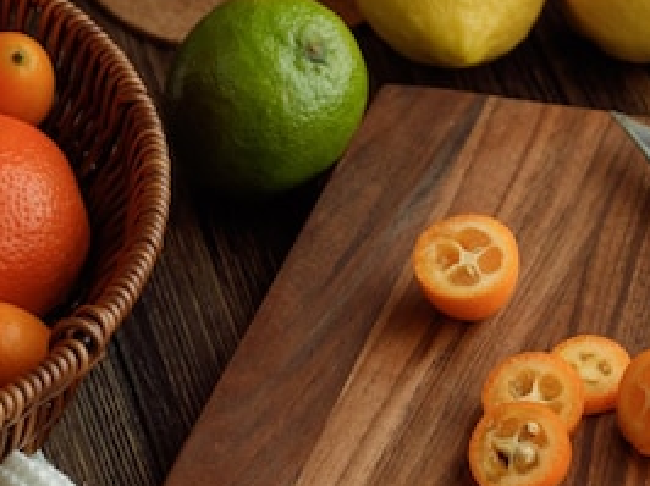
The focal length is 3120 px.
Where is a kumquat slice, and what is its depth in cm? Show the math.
Position in the image: (467, 264)
Edge pixels: (423, 230), (509, 299)
Size in pixels = sqrt((509 - 423)^2 + (299 - 230)^2) = 110 px
Physical size ≈ 3.0 cm
Distance = focal length * physical size / size in pixels = 3120 * 3.0 / 110 = 85.1 cm
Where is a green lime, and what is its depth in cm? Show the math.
Position in the image: (265, 94)
Edge pixels: (191, 177), (333, 13)
Size in pixels = sqrt((333 - 191)^2 + (177 - 13)^2) = 217 px
Physical size ≈ 6.1 cm
Distance = focal length * physical size / size in pixels = 3120 * 6.1 / 217 = 87.7 cm
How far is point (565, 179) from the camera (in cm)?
90.6
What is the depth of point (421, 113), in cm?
92.2
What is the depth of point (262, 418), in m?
0.84
